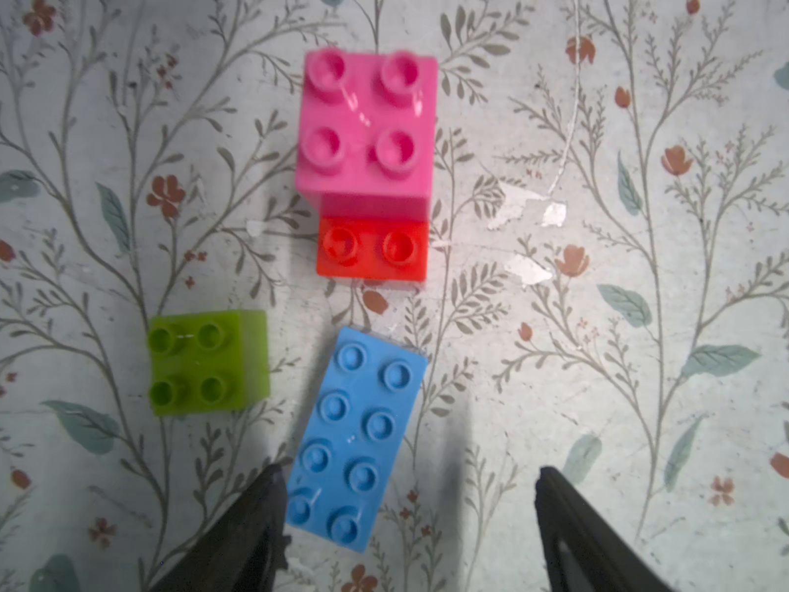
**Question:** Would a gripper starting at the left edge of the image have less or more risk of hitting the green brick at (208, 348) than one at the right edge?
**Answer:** More

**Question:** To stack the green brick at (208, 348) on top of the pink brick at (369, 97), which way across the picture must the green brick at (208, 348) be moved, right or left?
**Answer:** Right

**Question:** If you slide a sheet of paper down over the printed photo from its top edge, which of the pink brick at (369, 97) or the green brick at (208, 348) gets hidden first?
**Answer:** The pink brick

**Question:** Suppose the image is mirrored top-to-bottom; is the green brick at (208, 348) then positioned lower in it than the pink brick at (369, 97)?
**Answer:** No

